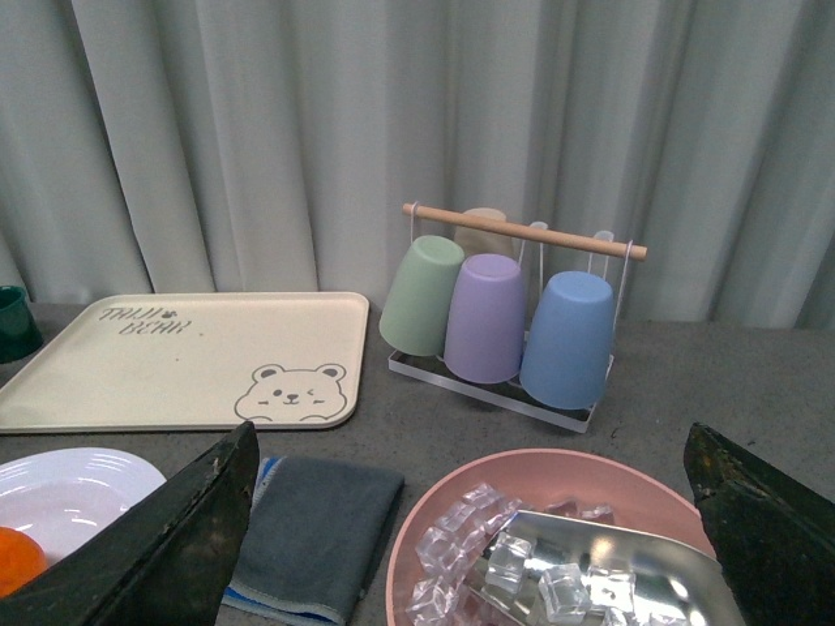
- Report the horizontal and vertical correction that brings the gripper in line with the pink bowl near (540, 476). Answer in mm.
- The offset is 76 millimetres right and 204 millimetres down.
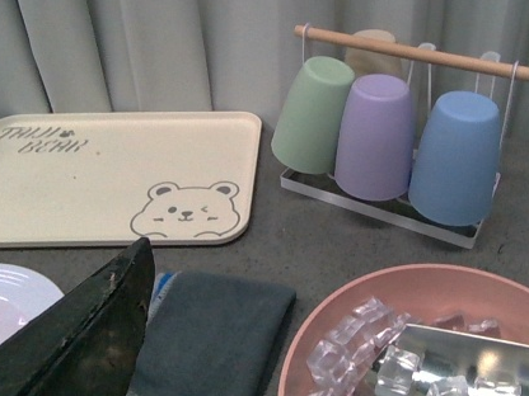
- Report the horizontal and vertical correction that brings the gripper in line with the pink bowl near (426, 291). Answer in mm.
- The offset is 74 millimetres right and 203 millimetres down.
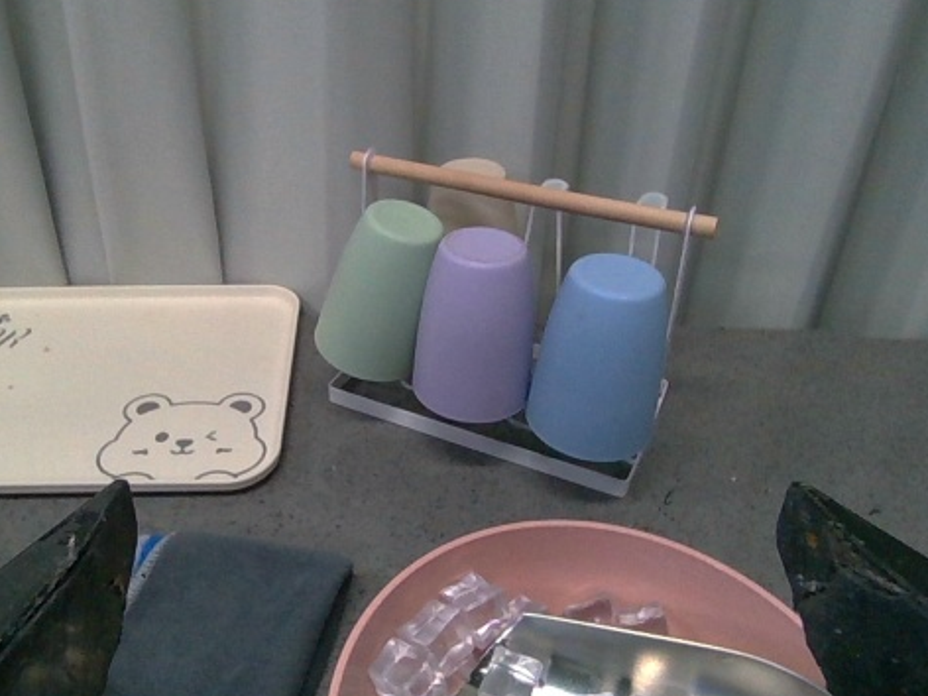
- Report the horizontal and vertical correction that brings the gripper in line with the pink bowl near (561, 563). Answer in mm.
- The offset is 76 millimetres right and 204 millimetres down.
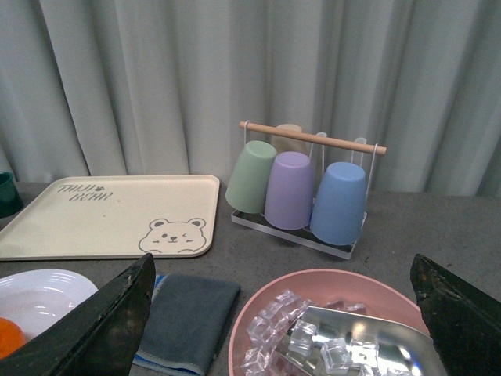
- Report the horizontal and vertical correction that brings the gripper in line with the pink bowl near (322, 286). Answer in mm.
- The offset is 74 millimetres right and 203 millimetres down.
